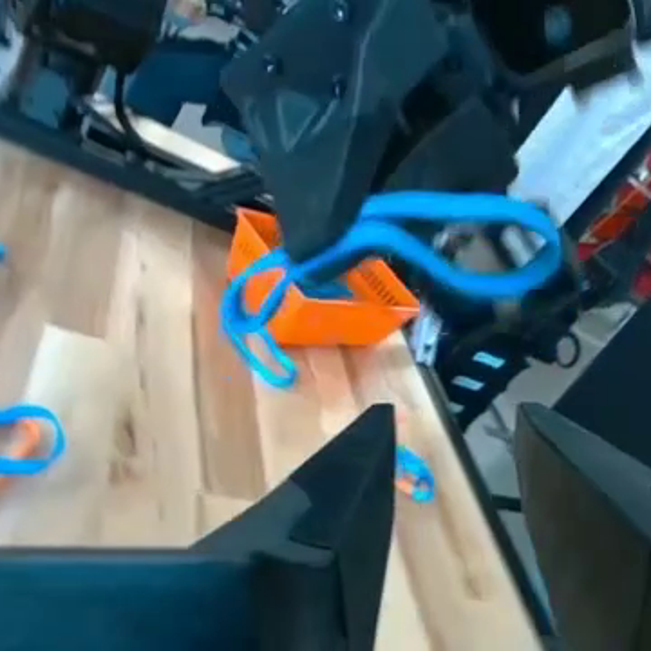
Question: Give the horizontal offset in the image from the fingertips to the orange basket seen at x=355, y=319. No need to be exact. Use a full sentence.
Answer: Measured sideways from the fingers, the position of the orange basket seen at x=355, y=319 is 6 centimeters to the left.

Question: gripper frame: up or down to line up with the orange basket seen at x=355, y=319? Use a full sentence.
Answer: To aim directly at the orange basket seen at x=355, y=319, the end effector must shift, in its own frame, down.

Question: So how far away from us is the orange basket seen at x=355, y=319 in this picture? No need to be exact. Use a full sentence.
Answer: Measured from the camera, the orange basket seen at x=355, y=319 is 48 centimeters away.

